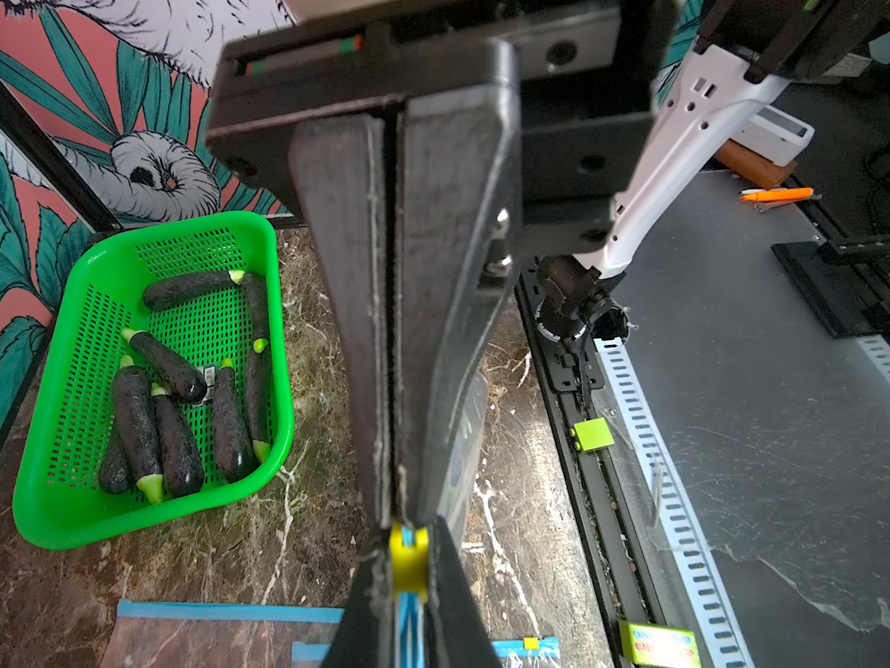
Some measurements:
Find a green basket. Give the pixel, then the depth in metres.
(60, 507), 0.376 m
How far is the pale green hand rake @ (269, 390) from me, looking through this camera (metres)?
not in the image
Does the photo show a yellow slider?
yep
